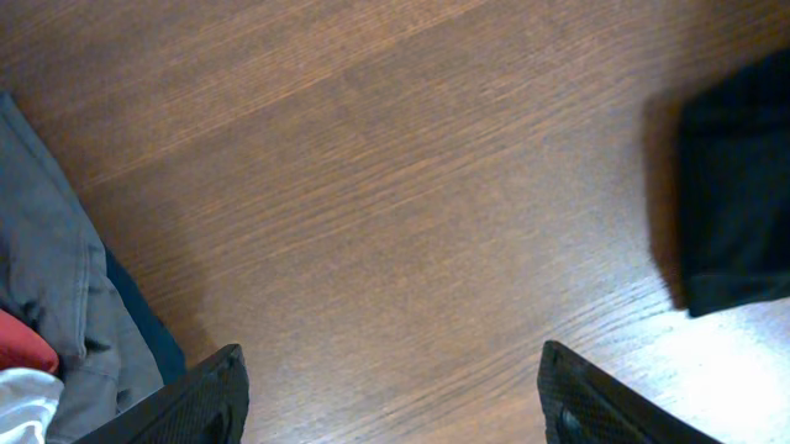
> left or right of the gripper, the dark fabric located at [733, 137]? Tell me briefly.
The answer is right.
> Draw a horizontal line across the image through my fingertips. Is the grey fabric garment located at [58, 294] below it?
No.
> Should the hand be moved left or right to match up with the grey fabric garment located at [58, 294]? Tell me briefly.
Confirmed: left.
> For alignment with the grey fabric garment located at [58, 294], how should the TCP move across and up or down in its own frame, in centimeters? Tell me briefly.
It's 19.9 centimeters to the left and 6.9 centimeters down.
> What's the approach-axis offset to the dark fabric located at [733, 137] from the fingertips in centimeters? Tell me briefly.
It's 19.4 centimeters.
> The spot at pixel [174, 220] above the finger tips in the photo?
Yes.
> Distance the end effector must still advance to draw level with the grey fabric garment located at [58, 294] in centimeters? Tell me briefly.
Approx. 12.0 centimeters.
